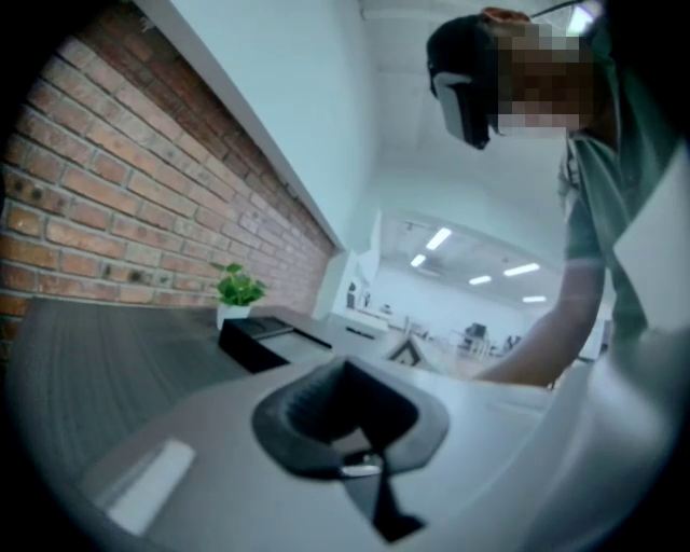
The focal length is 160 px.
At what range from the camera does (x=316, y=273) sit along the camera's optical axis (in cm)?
149.9

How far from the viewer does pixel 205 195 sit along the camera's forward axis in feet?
1.340

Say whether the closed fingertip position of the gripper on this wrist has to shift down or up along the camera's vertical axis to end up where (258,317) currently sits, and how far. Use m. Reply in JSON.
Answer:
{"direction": "down", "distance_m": 0.076}

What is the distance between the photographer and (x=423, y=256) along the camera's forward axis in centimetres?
504.7

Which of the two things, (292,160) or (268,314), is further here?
(268,314)

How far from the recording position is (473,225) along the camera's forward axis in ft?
5.269

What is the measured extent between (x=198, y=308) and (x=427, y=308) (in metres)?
6.289

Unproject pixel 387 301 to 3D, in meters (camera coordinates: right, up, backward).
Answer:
(1.508, -0.933, -5.982)

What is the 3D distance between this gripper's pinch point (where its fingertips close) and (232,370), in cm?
35.3

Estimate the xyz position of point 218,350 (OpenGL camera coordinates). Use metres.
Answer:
(-0.325, -0.188, -0.325)

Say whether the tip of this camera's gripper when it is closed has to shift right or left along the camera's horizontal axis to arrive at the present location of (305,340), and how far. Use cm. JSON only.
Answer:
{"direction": "left", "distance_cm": 13.8}

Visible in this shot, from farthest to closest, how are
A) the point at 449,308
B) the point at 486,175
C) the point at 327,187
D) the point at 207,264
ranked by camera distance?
1. the point at 449,308
2. the point at 486,175
3. the point at 327,187
4. the point at 207,264

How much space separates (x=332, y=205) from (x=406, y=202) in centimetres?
112.9

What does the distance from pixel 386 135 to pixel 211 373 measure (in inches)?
105.94

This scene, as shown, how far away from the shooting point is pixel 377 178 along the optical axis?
186.8 centimetres

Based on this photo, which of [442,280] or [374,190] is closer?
[374,190]

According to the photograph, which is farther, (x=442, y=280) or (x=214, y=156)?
(x=442, y=280)

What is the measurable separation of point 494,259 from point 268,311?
16.716 ft

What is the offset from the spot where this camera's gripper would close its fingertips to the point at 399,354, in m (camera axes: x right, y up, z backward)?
(0.050, -0.033, -0.057)

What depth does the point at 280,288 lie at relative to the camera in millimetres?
1015

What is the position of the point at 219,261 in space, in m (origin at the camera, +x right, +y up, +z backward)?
(-0.504, 0.060, -0.543)

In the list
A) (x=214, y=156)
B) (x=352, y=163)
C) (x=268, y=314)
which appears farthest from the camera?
(x=352, y=163)

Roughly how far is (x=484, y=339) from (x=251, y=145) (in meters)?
7.003

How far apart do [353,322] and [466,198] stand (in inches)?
79.18

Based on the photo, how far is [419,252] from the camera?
496.6cm

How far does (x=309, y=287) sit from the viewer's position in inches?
56.75

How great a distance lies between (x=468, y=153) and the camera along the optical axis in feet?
5.421
